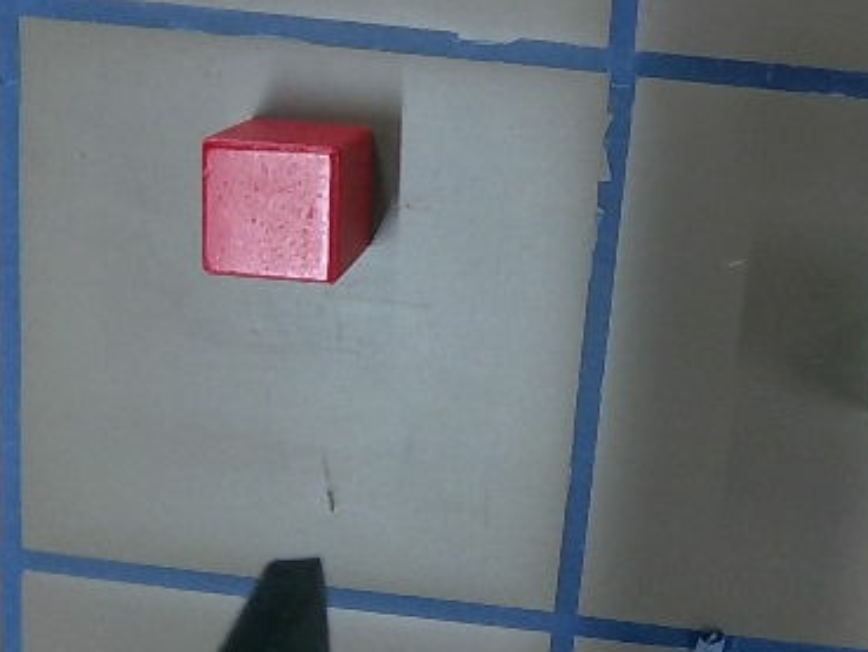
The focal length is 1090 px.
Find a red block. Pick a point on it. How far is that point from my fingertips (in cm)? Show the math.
Where the fingertips would meet: pixel (650, 577), depth ≈ 16.0 cm
Red block: pixel (290, 182), depth ≈ 37.1 cm
Forward = object depth − fingertip depth = 37.1 − 16.0 = 21.1 cm
Right of the fingertips ≈ -10.6 cm
Down from the fingertips ≈ -5.9 cm
Total distance = √(forward² + right² + down²) = √(21.1² + (-10.6)² + (-5.9)²) = 24.3 cm
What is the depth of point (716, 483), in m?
0.443
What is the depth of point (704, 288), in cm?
42.7
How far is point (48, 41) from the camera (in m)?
0.423
